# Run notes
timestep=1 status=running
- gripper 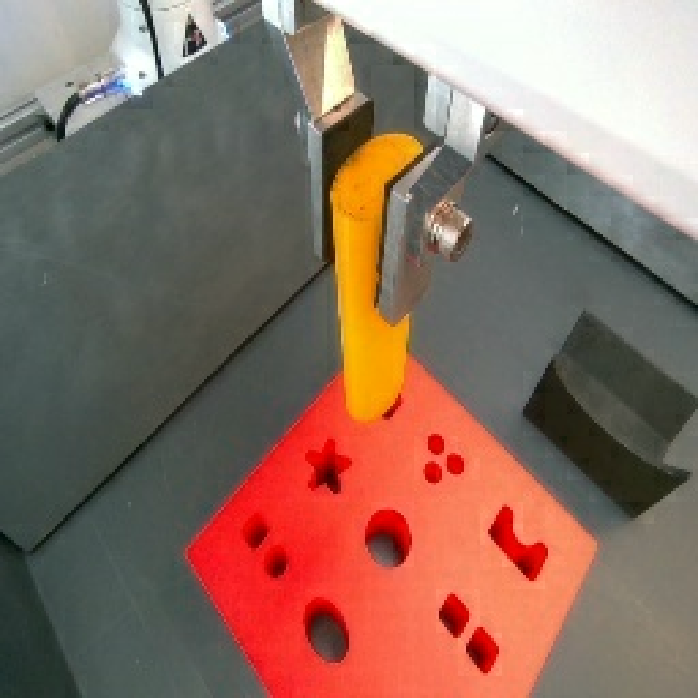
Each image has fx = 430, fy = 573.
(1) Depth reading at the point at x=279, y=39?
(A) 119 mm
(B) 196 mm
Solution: (A)
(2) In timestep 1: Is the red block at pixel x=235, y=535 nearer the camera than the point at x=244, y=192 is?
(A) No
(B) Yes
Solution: (B)
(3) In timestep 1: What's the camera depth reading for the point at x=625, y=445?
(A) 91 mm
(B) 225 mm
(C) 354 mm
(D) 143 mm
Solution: (C)
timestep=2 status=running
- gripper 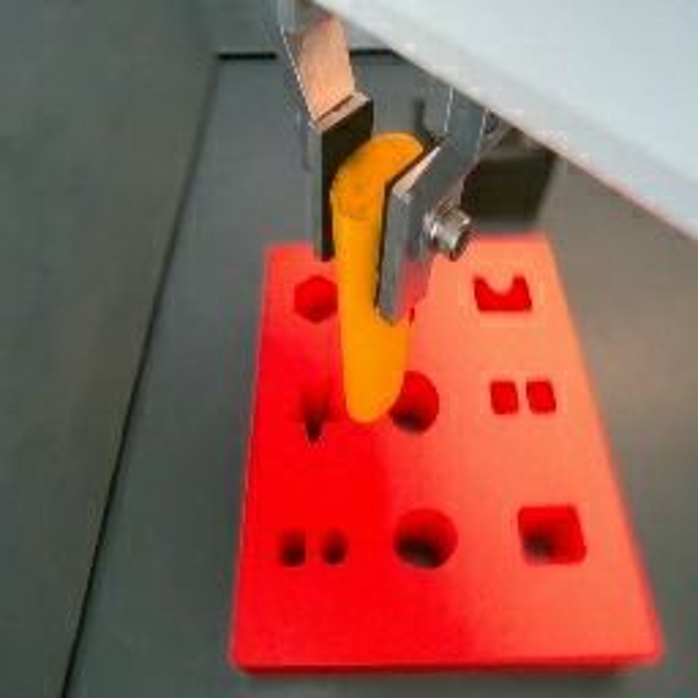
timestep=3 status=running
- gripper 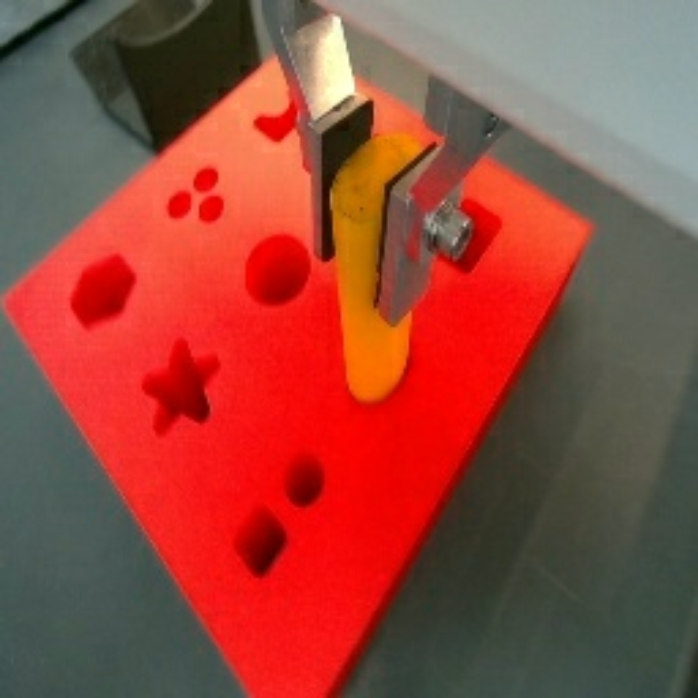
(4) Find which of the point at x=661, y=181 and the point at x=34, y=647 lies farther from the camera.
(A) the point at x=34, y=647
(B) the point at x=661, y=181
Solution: (A)
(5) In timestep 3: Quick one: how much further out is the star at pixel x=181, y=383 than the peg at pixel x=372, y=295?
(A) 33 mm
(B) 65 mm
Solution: (B)
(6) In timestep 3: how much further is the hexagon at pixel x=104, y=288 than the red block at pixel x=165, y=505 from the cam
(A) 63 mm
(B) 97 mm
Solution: (A)
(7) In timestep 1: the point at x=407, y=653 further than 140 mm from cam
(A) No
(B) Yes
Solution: (B)
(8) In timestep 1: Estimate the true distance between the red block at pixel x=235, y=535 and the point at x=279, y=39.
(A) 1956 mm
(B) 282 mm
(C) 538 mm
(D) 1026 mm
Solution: (B)
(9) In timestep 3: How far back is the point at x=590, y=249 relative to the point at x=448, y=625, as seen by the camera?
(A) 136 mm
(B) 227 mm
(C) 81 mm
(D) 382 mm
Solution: (C)
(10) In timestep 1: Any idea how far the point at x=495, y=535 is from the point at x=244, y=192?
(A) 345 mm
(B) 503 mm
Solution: (A)
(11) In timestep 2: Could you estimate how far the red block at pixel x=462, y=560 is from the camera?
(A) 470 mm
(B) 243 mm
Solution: (B)
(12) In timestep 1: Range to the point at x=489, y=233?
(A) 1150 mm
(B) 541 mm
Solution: (B)
